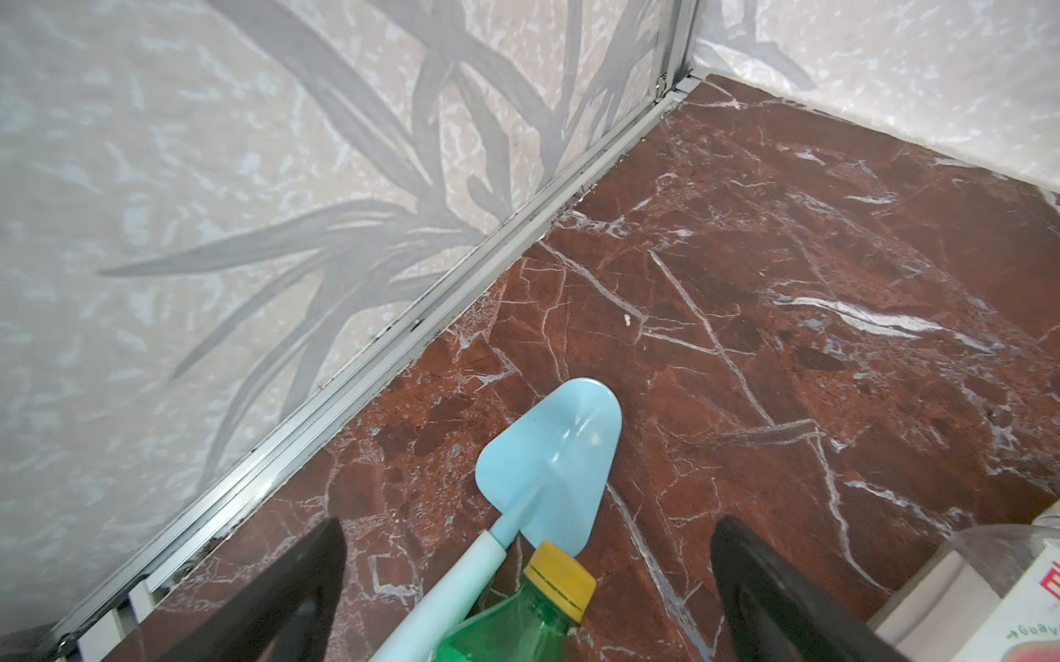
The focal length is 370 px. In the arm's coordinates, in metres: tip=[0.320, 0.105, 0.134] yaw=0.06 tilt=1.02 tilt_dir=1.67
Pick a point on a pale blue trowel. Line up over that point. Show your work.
Pale blue trowel: at (542, 470)
Where the gripper would land: (538, 557)
Offset right in the image ≈ 0.003 m
Offset up in the image ≈ 0.042 m
Image right, in the arm's axes = (cos(yaw), sin(yaw)) = (cos(0.06), sin(0.06)) = (0.998, 0.060)
Image up, in the arm's axes = (-sin(yaw), cos(yaw)) = (-0.060, 0.998)
Move = offset right × image right + offset up × image up = 0.003 × (0.998, 0.060) + 0.042 × (-0.060, 0.998) = (0.000, 0.042) m
Target = tip + move = (0.320, 0.105) + (0.000, 0.042) = (0.320, 0.147) m
Distance to move = √(0.000² + 0.042²) = 0.042 m
Lined up to begin with (within 0.02 m)? 0.042 ≥ 0.02, so no
